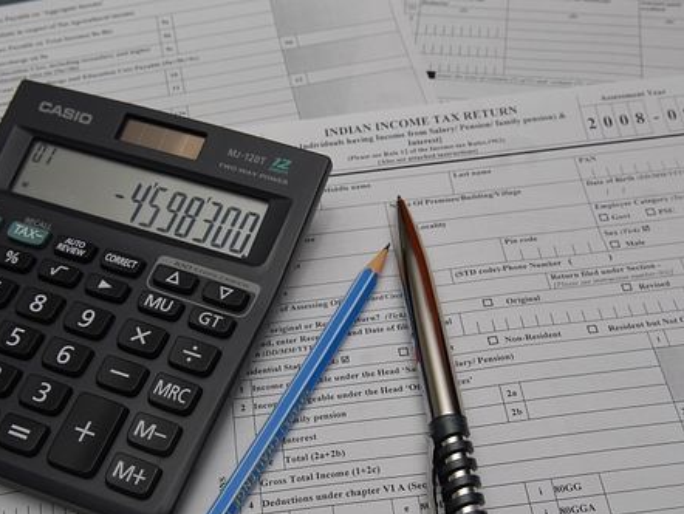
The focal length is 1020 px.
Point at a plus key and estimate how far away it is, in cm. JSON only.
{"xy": [85, 435], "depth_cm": 34.8}
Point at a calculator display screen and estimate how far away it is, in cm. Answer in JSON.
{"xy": [141, 198], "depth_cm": 39.8}
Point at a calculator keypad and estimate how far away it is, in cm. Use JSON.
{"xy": [51, 350], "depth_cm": 36.5}
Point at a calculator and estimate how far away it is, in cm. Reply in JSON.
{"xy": [87, 304], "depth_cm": 37.4}
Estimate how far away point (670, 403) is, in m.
0.371
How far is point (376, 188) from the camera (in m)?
0.423
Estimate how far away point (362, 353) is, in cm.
38.6
